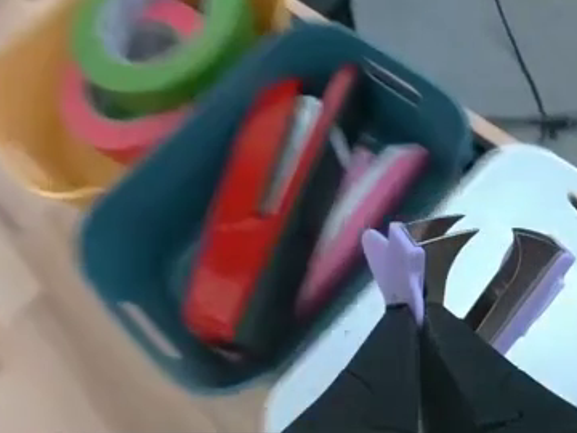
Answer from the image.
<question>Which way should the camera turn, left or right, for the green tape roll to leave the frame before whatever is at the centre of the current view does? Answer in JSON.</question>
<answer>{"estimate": "right"}</answer>
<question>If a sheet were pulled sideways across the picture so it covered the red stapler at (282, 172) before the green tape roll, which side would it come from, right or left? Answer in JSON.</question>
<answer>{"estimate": "right"}</answer>
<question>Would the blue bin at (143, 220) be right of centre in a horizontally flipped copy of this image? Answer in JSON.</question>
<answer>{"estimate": "yes"}</answer>
